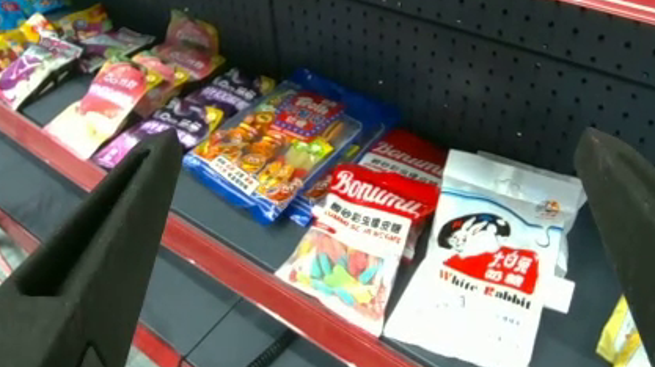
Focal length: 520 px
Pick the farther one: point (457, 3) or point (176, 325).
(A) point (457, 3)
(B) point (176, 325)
B
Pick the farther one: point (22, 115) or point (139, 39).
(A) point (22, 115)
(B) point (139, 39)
B
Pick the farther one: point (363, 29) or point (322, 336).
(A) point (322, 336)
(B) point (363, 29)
B
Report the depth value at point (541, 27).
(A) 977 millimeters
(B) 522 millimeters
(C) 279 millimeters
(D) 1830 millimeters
B
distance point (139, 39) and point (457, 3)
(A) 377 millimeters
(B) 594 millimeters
B
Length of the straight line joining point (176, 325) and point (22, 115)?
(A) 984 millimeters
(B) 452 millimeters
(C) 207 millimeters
B
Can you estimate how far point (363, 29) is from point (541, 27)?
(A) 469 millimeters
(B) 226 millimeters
B
